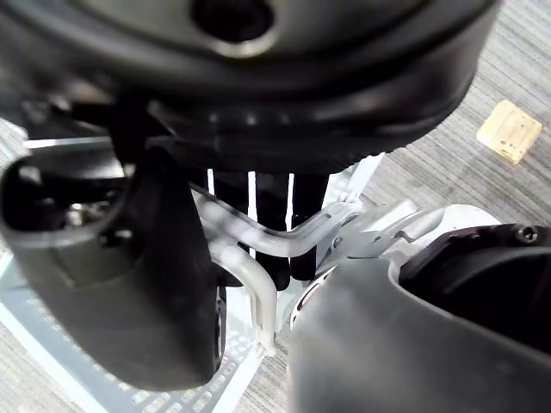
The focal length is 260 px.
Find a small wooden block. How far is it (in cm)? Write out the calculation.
Location: (509, 131)
Edge pixels: (489, 117), (530, 146)
Size in pixels = √((530 − 489)² + (146 − 117)²) = 50 px
True size ≈ 11.4 cm
Depth = focal length × true size ÷ size in pixels = 260 × 11.4 ÷ 50 = 59.3 cm
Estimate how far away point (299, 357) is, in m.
0.104
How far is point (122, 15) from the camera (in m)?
0.039
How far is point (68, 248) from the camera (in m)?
0.041
